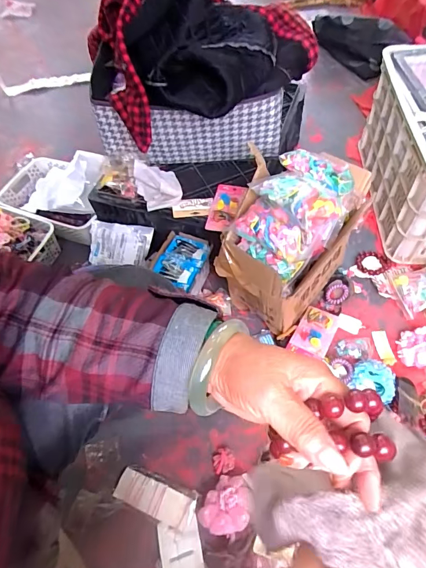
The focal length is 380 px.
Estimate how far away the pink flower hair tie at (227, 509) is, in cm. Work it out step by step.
Endpoints: (224, 475), (225, 536)
True span ≈ 10.5 cm
Span in the image = √((225 − 224)² + (536 − 475)²) = 61 px
Depth = focal length × true span ÷ span in the image = 380 × 10.5 ÷ 61 = 65.4 cm
